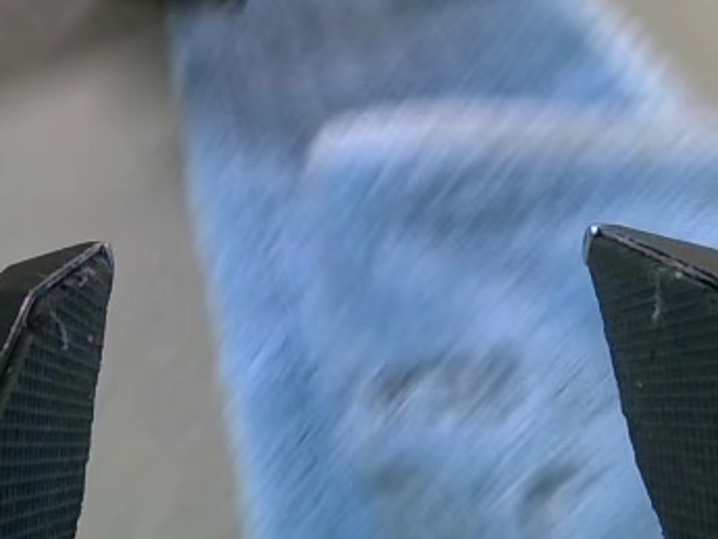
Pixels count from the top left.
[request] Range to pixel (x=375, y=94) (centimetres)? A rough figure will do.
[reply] 20 cm
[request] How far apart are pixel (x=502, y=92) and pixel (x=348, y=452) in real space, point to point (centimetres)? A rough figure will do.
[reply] 9 cm
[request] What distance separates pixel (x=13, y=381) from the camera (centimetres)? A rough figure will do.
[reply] 7 cm
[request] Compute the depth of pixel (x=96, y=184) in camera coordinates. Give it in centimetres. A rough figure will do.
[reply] 20 cm
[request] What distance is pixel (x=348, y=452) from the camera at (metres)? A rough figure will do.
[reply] 0.15 m
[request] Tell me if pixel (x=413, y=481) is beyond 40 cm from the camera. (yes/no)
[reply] no
